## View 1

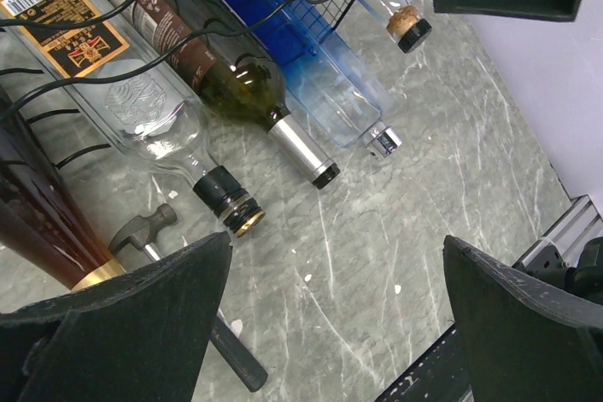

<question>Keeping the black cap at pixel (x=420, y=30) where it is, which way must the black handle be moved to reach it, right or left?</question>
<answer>Right.</answer>
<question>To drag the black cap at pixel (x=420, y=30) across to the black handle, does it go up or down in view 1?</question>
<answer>Down.</answer>
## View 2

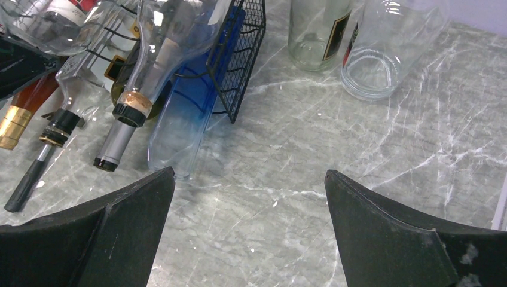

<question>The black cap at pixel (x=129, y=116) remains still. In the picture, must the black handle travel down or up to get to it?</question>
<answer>Up.</answer>
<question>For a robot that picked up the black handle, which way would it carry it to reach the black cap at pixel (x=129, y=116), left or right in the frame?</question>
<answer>Right.</answer>
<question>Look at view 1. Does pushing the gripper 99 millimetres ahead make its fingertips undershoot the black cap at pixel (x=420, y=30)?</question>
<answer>Yes.</answer>
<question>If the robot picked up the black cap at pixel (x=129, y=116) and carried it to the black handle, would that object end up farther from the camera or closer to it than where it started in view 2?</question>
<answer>Farther.</answer>
